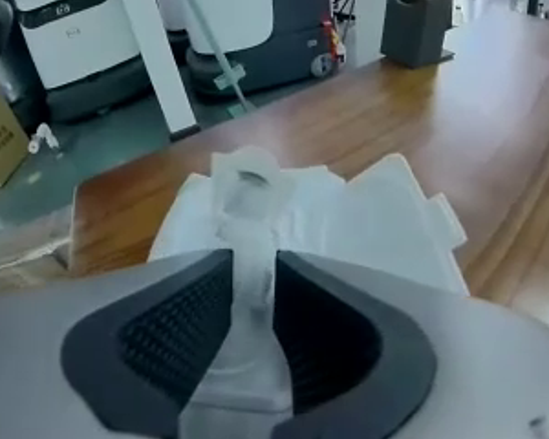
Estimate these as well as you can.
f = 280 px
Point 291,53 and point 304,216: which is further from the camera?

point 291,53

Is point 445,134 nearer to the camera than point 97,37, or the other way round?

point 445,134

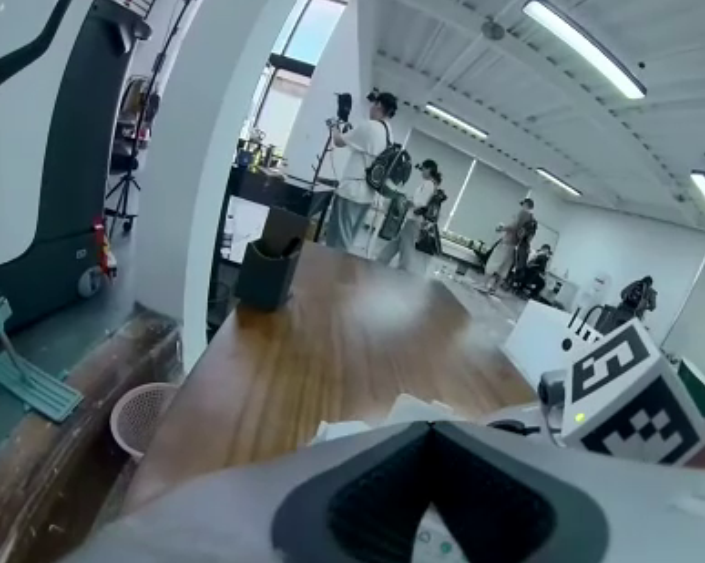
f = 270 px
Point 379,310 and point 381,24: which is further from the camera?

point 381,24

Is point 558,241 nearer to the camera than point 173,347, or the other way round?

point 173,347

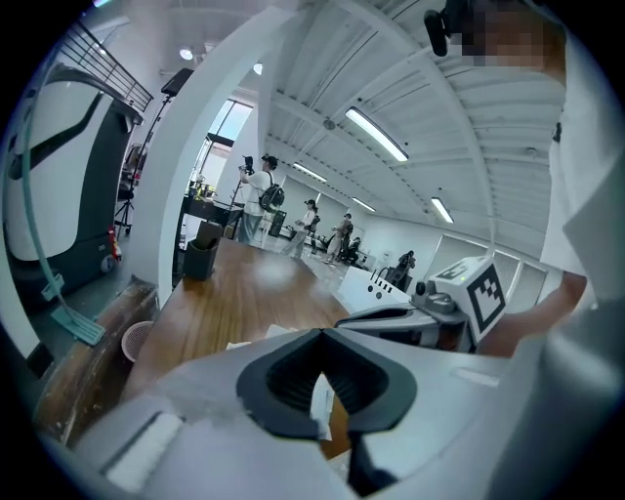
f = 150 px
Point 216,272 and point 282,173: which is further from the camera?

point 282,173

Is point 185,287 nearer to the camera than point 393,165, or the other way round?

point 185,287

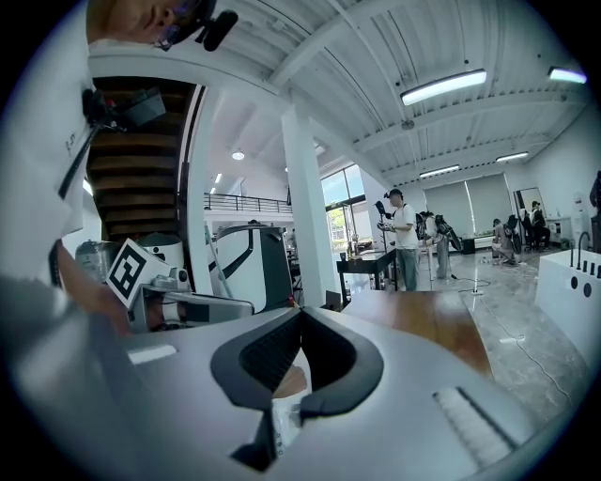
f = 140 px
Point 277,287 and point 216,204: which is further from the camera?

point 216,204

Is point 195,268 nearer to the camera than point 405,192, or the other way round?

point 195,268

